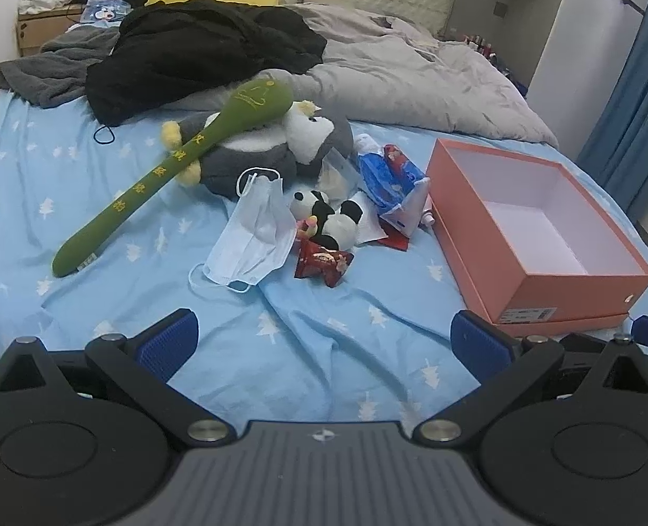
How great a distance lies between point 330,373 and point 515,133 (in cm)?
94.0

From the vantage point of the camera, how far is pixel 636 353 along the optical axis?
74 millimetres

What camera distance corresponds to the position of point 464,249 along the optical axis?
1.774 ft

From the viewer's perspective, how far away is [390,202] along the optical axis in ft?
1.87

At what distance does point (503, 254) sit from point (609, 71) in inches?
91.33

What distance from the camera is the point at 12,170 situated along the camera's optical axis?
20.22 inches

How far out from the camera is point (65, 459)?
0.05 meters

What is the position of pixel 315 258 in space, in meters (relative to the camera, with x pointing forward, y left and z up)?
(0.493, 0.010, 0.006)

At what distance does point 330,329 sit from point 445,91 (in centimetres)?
76.2

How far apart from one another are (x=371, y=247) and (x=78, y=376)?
51.3cm

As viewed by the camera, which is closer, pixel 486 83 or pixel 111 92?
pixel 111 92

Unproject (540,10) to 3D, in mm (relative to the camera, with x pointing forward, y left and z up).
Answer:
(1578, -1197, 1340)

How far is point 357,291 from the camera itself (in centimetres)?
49.5

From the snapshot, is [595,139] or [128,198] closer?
[128,198]

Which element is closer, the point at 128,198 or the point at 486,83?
the point at 128,198

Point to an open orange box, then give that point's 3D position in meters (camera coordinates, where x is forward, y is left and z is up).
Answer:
(542, 229), at (0.705, -0.440, 0.059)

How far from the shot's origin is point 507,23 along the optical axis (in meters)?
1.87

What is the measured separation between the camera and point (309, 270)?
0.50 m
